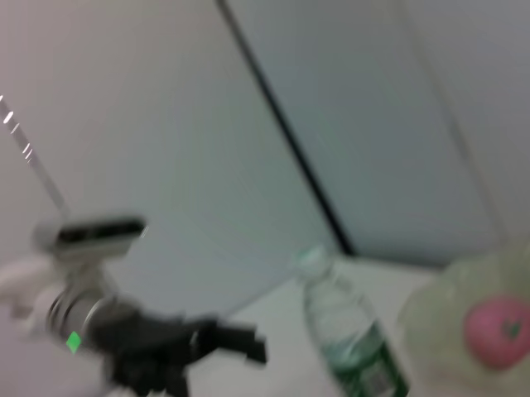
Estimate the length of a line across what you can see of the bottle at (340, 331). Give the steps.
Physical span ≈ 5.8 cm
Opposite edges: (314, 345), (375, 315)
Apparent span = √((375 - 314)² + (345 - 315)²) = 68 px
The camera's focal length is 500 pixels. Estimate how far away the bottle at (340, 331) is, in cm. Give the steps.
Depth = focal length × physical span / apparent span = 500 × 5.8 / 68 = 42.6 cm
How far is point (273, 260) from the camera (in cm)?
92.6
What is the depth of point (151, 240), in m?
0.83
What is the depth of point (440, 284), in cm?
55.3
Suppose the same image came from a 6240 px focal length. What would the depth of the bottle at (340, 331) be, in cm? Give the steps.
Depth = focal length × physical span / apparent span = 6240 × 5.8 / 68 = 532.2 cm
